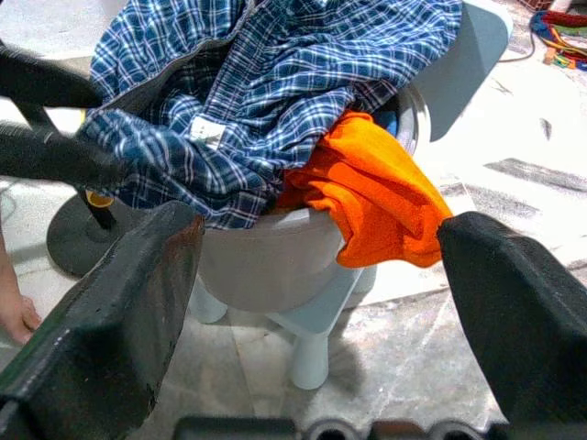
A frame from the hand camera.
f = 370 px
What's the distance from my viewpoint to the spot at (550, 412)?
Around 6.5 cm
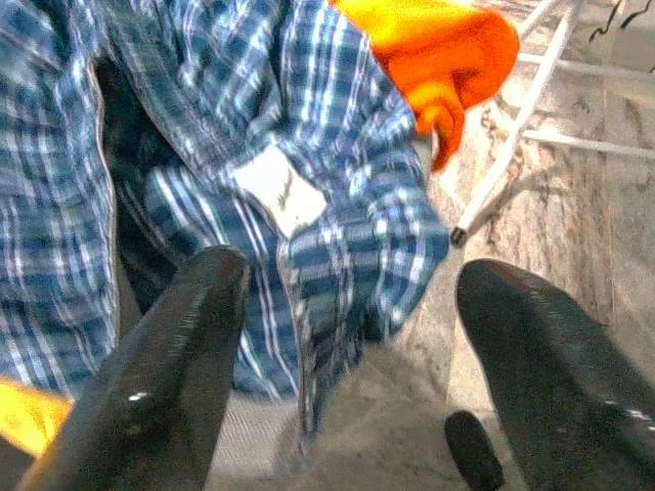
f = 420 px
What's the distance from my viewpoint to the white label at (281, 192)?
Around 18.2 cm
